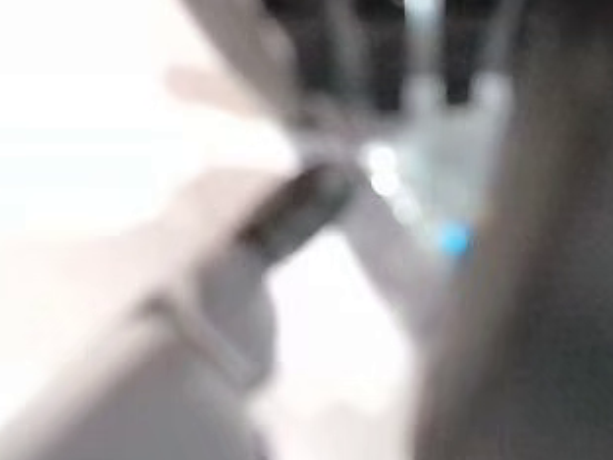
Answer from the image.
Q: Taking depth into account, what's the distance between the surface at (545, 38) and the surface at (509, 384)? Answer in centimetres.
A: 4.2
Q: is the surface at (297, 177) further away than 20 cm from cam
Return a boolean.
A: true
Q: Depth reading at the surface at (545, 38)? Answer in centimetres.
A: 5.9
